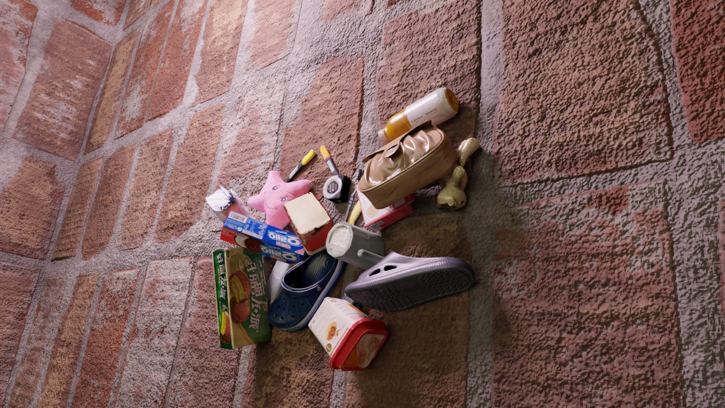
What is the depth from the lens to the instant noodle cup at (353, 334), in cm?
104.6
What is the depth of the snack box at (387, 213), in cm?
113.8
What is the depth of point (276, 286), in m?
1.312
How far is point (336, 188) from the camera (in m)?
1.256
